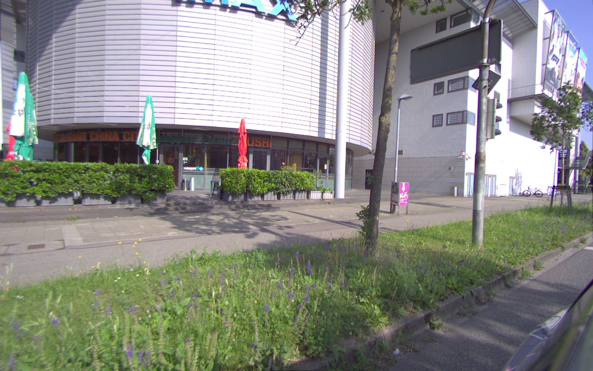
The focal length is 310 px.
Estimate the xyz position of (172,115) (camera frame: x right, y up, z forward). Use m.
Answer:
(-6.10, 3.23, 15.56)

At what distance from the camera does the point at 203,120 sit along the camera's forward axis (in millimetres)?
15779

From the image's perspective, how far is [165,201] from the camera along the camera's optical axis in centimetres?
1106

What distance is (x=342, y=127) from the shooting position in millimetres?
17002

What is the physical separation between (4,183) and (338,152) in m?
13.6

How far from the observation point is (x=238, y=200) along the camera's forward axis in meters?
12.9

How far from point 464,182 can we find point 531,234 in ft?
74.0

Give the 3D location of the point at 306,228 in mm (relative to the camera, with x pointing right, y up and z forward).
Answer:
(369, -1183, 8085)

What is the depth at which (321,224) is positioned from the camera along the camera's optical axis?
28.9 feet

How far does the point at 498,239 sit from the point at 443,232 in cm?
109

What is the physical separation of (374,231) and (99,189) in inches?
331

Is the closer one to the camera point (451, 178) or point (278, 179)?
point (278, 179)

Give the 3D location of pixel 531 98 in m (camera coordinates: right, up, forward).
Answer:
(24.85, 8.34, 31.92)

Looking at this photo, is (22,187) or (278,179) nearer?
(22,187)

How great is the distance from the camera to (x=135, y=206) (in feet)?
34.1

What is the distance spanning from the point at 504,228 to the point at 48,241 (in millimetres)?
10451

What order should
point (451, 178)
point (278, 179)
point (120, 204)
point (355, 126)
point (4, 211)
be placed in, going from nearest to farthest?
point (4, 211)
point (120, 204)
point (278, 179)
point (355, 126)
point (451, 178)

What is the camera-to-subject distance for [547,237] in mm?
7264

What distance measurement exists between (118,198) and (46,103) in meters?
11.7

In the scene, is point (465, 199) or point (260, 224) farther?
point (465, 199)

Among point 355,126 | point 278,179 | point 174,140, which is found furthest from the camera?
point 355,126

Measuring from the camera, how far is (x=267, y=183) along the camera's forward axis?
1353 cm

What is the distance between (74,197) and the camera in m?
11.3
